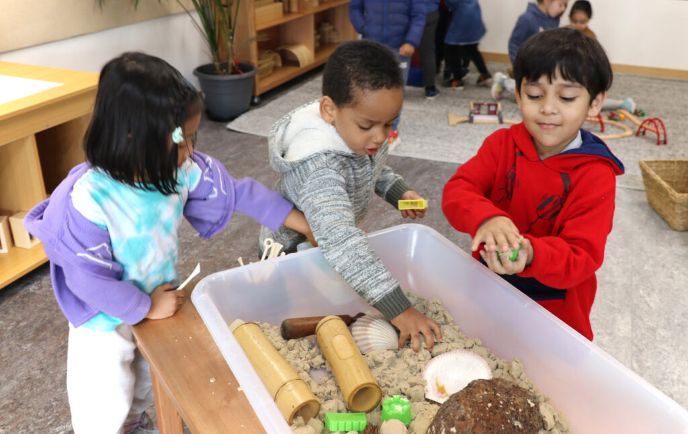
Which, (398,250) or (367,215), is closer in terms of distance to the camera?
(398,250)

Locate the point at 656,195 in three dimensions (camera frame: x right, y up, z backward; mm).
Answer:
(1242, 84, -2268)

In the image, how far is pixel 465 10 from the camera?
3697 mm

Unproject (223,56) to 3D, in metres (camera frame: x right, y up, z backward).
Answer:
(-0.71, 0.95, -3.37)

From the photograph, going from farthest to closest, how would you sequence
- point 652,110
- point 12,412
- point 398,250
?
point 652,110, point 12,412, point 398,250

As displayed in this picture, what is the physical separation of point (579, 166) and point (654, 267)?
129cm

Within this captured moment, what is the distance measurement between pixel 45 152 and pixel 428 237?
62.2 inches

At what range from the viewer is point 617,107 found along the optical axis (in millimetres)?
3396

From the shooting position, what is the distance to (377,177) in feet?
3.85

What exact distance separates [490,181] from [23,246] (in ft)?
4.95

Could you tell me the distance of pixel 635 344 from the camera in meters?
1.57

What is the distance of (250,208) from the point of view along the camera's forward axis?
3.19ft

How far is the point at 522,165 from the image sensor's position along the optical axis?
942 millimetres

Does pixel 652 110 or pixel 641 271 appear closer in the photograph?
pixel 641 271

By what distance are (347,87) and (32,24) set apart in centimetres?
186

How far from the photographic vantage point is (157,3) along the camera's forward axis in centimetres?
292

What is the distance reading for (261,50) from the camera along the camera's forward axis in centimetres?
381

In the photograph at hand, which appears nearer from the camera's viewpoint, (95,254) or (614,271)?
(95,254)

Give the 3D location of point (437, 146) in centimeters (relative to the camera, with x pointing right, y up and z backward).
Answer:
(47, 36, -290)

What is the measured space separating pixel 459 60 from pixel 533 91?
3160mm

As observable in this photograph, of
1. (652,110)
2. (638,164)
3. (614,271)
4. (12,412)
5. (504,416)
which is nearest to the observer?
(504,416)

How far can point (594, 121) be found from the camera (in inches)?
127

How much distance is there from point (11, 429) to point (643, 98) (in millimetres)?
3876
